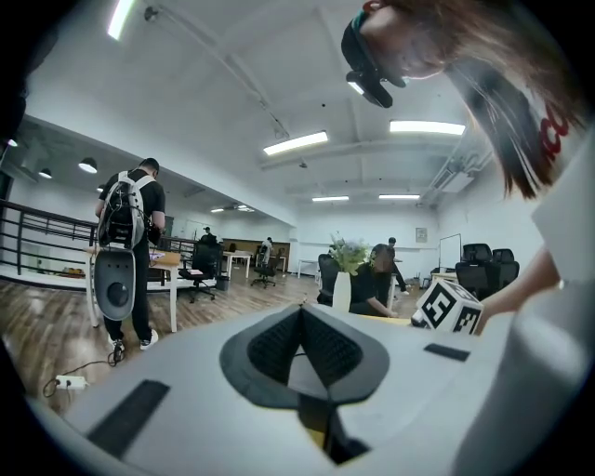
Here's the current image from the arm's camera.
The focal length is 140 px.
Compared with pixel (265,162), is the white vase at (341,290) farther from the camera? True or false?
false
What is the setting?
It is a large, open office-like room with a wood-look floor, white walls and ceiling lights.
How far back is pixel (280,251) relative to pixel (299,123), as seen by the camera?
1.47 meters
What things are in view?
There are several people, office chairs, tables, a vase with a plant, a black-and-white patterned cube, a power strip and a gripper.
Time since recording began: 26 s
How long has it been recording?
26 seconds
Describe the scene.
A wide fisheye view shows a bright room with several people in it. Someone with long hair and a device on their head leans in on the right, near a black-and-white patterned cube, while a person on the left stands with gear on their back. A gripper's dark jaws are in the foreground, with desks and office chairs further back.
